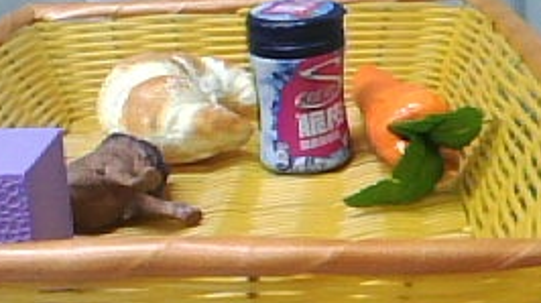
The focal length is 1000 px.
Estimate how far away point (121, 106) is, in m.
0.515
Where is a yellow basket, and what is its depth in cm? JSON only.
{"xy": [297, 289], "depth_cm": 25.5}
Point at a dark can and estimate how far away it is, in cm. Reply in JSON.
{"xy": [297, 31], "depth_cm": 46.7}
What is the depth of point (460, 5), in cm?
59.9
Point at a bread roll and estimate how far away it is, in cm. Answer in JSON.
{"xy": [188, 102], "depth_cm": 50.3}
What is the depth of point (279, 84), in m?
0.478
